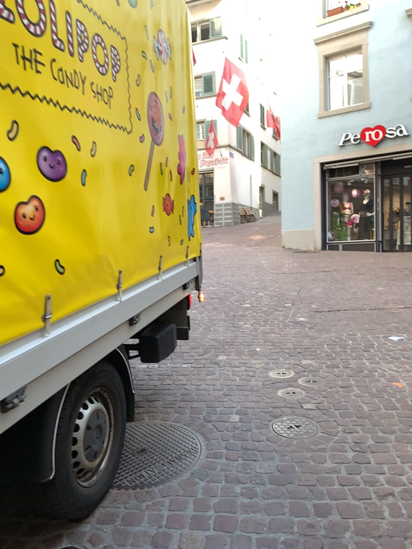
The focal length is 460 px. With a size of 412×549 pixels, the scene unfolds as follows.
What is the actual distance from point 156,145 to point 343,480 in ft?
6.62

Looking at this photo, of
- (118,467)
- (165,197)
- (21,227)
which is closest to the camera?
(21,227)

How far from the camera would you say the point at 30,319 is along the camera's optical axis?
149cm

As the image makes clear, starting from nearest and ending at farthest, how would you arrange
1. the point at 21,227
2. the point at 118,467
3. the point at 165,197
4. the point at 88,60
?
the point at 21,227, the point at 88,60, the point at 118,467, the point at 165,197

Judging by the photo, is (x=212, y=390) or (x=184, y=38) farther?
(x=212, y=390)

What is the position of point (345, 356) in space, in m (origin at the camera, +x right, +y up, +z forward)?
(1.22, -0.73, 4.03)

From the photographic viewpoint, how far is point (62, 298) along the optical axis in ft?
5.50

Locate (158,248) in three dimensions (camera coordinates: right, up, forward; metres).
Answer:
(-0.29, 0.14, 2.75)

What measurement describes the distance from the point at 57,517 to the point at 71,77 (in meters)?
1.84

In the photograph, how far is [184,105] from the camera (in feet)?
9.88

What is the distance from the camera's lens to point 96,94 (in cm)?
190

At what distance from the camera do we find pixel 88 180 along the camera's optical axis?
1.82 meters

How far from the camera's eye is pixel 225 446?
2604 millimetres

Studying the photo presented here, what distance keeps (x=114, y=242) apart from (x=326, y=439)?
164cm

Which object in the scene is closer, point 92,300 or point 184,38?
point 92,300

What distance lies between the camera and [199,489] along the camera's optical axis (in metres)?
2.22

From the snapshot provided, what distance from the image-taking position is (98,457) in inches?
84.9

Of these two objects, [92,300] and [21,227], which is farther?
[92,300]

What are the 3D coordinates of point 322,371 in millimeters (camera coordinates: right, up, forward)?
(929, -793, 3709)

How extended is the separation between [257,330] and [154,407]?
201 centimetres

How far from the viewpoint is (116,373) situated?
2.36 metres

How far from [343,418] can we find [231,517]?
1.15m

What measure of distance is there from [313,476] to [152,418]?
3.75 ft
